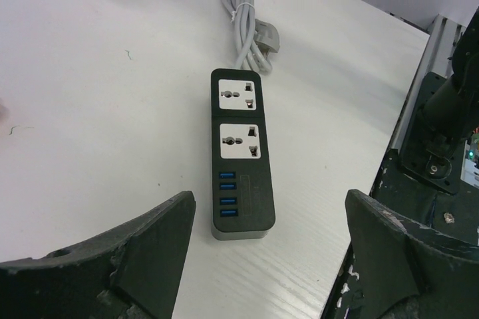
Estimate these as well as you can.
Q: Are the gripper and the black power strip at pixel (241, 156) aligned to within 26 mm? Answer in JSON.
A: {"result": false}
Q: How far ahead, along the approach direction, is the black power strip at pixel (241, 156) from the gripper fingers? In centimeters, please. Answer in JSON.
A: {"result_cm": 7.6}
